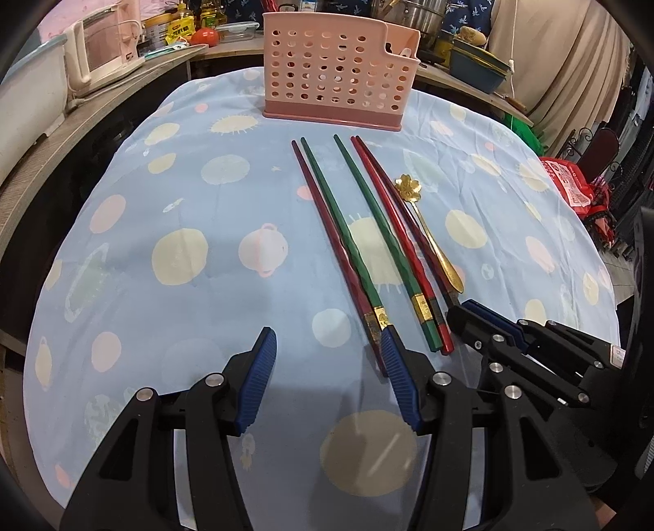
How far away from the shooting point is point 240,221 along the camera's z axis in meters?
0.183

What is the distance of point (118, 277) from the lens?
142 mm

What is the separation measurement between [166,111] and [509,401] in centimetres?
47.3

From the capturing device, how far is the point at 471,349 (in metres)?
0.148

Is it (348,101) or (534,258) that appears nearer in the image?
(534,258)

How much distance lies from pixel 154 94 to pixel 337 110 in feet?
1.692

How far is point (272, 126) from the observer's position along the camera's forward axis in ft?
0.873

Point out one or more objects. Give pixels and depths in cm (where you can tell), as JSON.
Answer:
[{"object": "gold flower-bowled spoon", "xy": [440, 253], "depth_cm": 18.7}, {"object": "pink perforated utensil holder", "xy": [341, 69], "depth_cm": 22.7}, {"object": "white appliance", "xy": [102, 44]}, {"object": "red bag", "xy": [568, 184]}]

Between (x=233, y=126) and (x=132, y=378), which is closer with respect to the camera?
(x=132, y=378)

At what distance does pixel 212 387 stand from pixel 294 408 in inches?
2.49

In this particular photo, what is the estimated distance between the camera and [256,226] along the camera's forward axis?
0.596 feet

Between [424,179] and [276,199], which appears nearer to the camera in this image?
[276,199]

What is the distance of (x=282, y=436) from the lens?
109 mm

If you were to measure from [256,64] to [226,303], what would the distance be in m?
0.725

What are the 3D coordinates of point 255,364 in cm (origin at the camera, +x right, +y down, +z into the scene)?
(-2.8, 3.9, 9.0)

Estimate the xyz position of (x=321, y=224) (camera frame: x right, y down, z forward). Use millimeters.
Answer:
(-4, -31, 190)

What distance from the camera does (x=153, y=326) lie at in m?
0.130

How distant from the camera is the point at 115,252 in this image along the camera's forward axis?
151 millimetres
